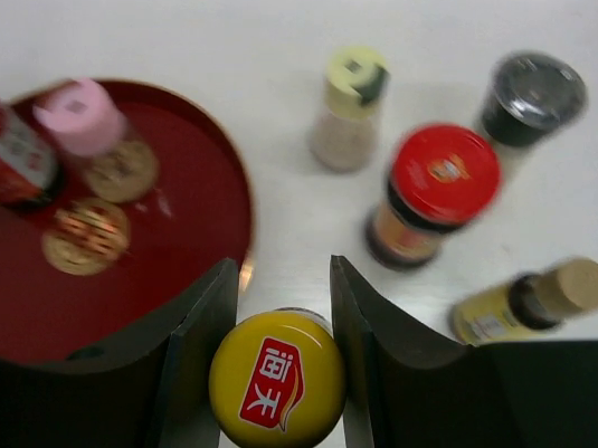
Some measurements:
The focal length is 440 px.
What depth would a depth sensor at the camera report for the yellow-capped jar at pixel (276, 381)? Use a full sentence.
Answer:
The camera sees the yellow-capped jar at pixel (276, 381) at a depth of 3.9 in.
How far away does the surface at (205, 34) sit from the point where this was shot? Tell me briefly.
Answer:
The surface at (205, 34) sits 18.4 in from the camera.
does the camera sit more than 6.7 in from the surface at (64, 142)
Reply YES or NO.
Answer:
YES.
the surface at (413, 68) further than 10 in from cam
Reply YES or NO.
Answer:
YES.
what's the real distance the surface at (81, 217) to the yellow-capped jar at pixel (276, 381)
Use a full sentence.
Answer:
A string stretched from the surface at (81, 217) to the yellow-capped jar at pixel (276, 381) would measure 13.6 in.
